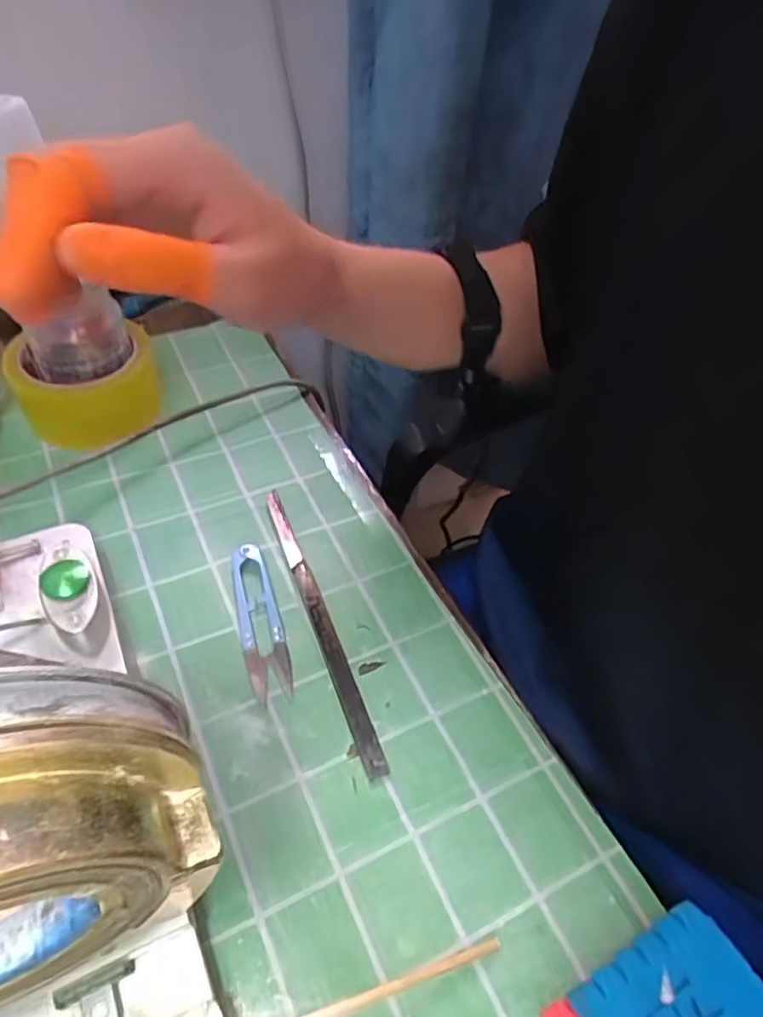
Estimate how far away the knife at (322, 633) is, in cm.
38.5
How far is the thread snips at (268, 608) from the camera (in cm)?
38.0
